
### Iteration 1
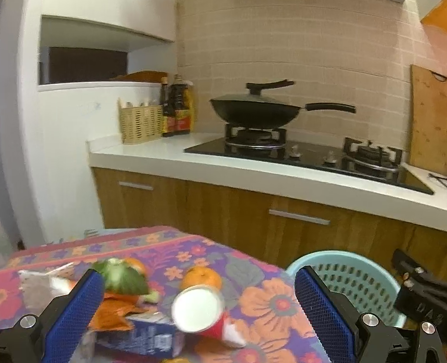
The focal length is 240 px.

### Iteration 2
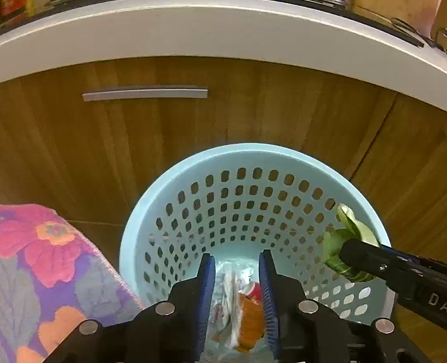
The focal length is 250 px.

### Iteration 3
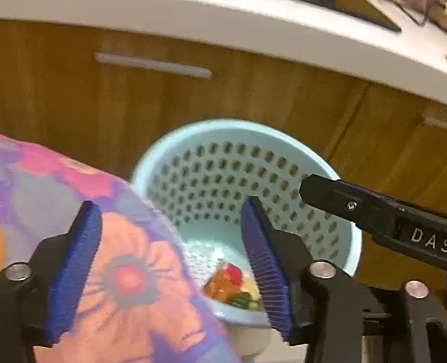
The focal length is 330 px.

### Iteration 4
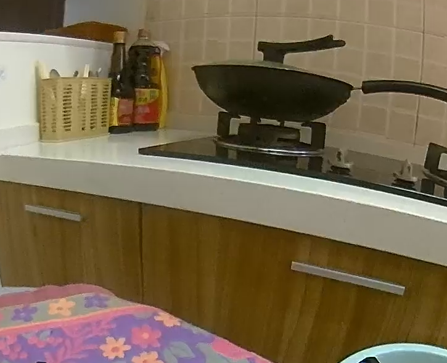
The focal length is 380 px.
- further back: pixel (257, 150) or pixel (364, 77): pixel (364, 77)
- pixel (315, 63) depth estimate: 952 millimetres
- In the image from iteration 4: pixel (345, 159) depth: 529 millimetres
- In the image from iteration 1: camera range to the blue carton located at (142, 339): 182 millimetres
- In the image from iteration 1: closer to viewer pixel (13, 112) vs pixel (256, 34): pixel (13, 112)
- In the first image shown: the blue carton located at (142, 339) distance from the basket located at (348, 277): 490 millimetres
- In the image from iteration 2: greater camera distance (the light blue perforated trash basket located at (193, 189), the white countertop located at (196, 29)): the light blue perforated trash basket
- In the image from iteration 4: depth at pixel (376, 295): 421 millimetres
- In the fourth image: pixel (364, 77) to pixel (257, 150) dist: 447 millimetres
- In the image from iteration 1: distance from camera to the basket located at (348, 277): 483 millimetres
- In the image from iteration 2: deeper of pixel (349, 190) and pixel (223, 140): pixel (223, 140)
